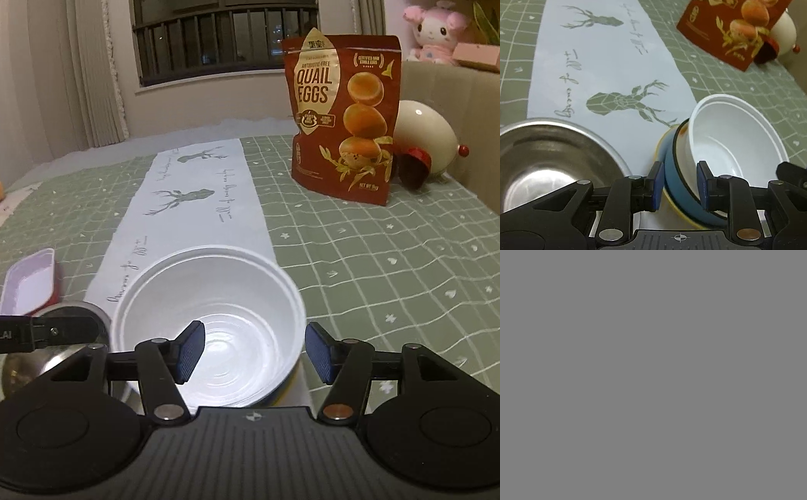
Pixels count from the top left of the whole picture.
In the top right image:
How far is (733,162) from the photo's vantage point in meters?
0.279

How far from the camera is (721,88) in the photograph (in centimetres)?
51.7

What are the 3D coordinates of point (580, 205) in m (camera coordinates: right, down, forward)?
(-0.027, 0.029, 0.079)

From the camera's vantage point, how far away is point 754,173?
0.265m

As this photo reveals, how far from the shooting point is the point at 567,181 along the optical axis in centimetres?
24.6

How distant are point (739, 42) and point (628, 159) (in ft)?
1.567

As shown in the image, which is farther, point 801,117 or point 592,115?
point 801,117

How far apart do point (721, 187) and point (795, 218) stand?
46 millimetres

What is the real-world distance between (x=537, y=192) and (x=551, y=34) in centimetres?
32.9

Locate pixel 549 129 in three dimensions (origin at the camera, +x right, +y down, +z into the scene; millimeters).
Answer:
(-112, 6, 234)

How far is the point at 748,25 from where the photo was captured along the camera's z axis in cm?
56.1

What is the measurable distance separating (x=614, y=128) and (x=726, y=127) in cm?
15.5

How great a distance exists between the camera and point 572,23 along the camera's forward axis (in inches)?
18.67

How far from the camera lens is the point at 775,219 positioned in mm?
73

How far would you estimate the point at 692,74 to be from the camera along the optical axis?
500 mm

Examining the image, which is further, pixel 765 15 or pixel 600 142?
pixel 765 15

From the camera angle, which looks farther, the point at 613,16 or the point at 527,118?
the point at 613,16

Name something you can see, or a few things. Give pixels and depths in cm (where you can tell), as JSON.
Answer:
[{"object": "steel bowl", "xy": [538, 163], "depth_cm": 24.0}, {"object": "blue bowl", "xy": [679, 185]}]
